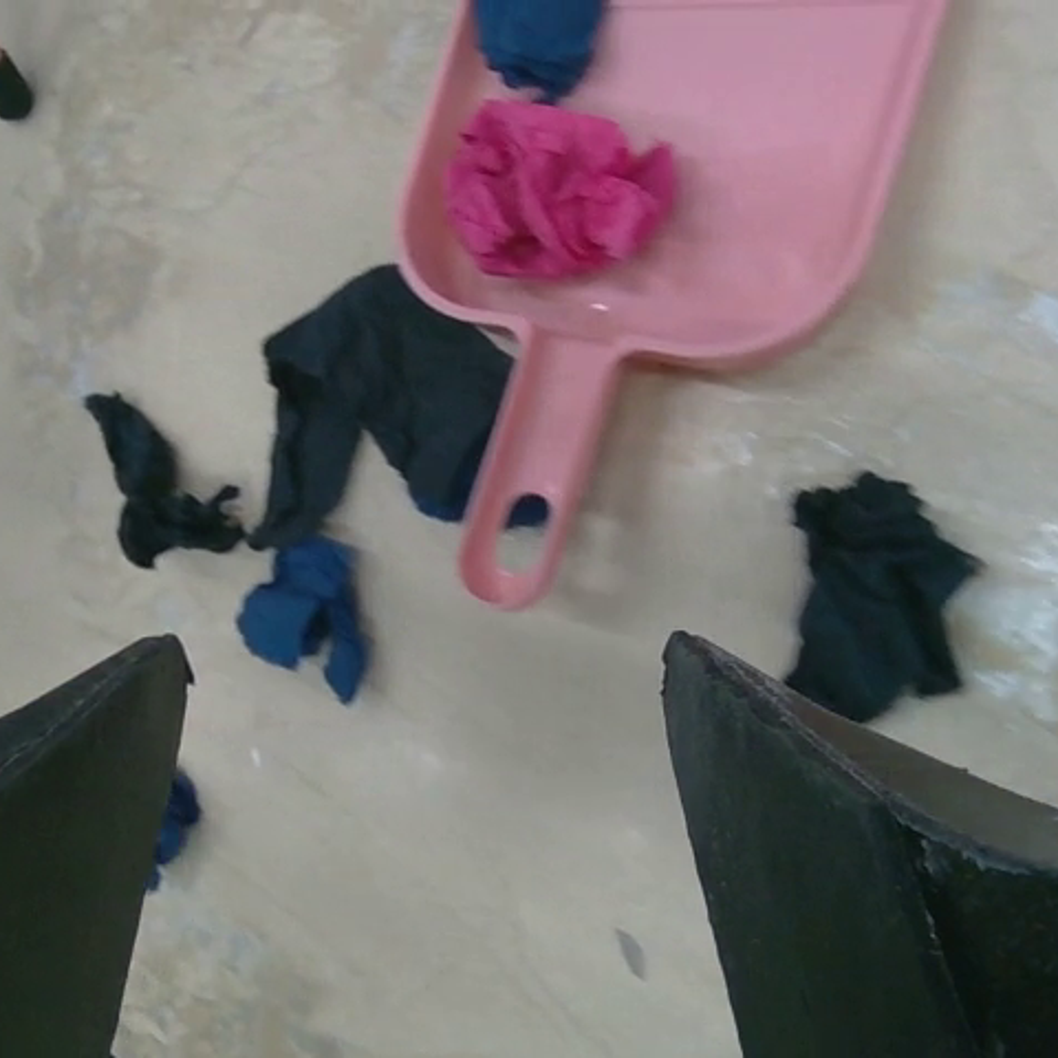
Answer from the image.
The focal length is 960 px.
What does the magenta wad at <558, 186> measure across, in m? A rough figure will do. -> 0.05 metres.
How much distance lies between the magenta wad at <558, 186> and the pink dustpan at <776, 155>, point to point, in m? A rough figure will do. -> 0.07 metres.
